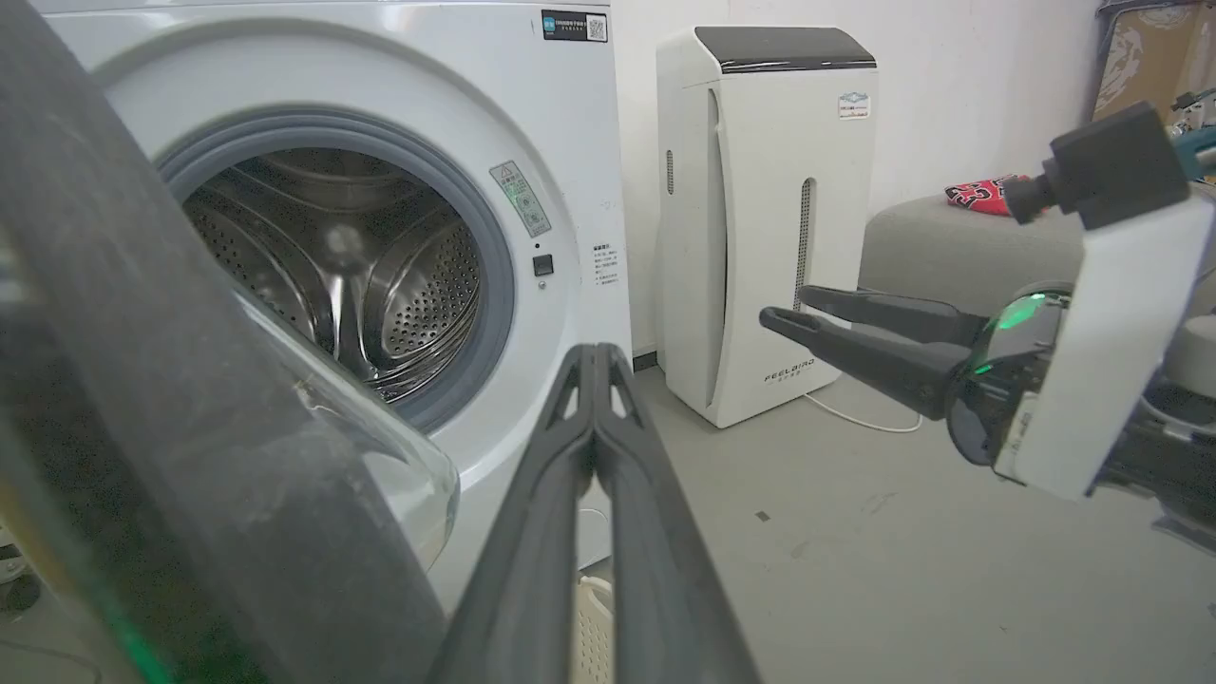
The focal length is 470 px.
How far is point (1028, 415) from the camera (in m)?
0.17
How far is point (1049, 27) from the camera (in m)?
1.46
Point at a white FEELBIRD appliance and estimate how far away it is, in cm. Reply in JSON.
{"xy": [769, 208], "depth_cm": 79.9}
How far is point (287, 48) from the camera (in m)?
0.35
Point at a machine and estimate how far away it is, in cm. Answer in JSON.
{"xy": [571, 142], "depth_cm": 45.8}
